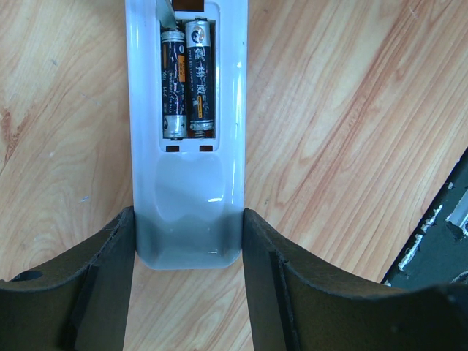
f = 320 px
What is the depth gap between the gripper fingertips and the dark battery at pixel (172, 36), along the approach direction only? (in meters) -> 0.039 meters.
